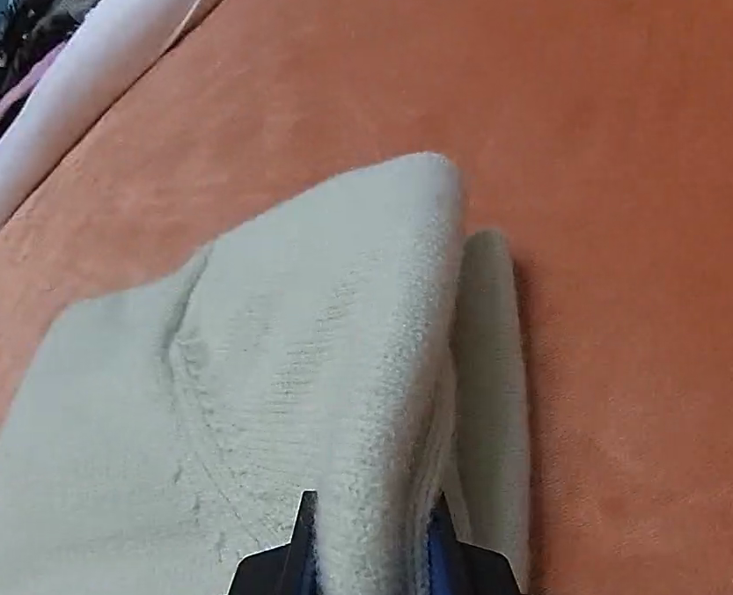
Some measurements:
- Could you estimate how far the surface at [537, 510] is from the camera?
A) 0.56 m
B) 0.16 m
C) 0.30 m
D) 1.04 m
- B) 0.16 m
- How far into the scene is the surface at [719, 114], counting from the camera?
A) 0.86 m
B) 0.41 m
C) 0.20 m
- C) 0.20 m
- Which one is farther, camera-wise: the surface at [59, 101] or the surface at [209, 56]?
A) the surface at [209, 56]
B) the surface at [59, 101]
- B) the surface at [59, 101]
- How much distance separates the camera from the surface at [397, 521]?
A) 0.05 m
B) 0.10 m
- B) 0.10 m
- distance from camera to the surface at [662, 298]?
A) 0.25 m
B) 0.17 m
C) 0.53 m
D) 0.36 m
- B) 0.17 m
